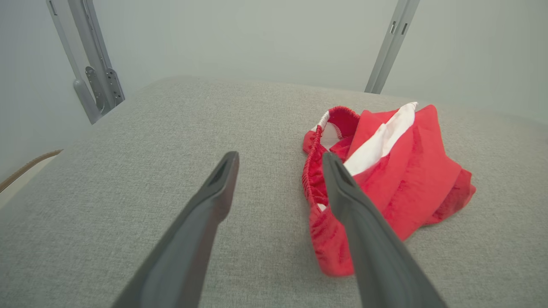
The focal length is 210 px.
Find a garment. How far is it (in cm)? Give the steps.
Location: (387, 143)
Edges: (334, 107), (405, 239)
Size in pixels = sqrt((405 - 334)^2 + (239 - 107)^2) = 150 px
Physical size ≈ 15.1 cm
Distance = focal length * physical size / size in pixels = 210 * 15.1 / 150 = 21.1 cm
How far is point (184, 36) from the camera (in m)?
0.68
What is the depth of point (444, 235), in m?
0.20
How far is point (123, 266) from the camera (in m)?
0.16
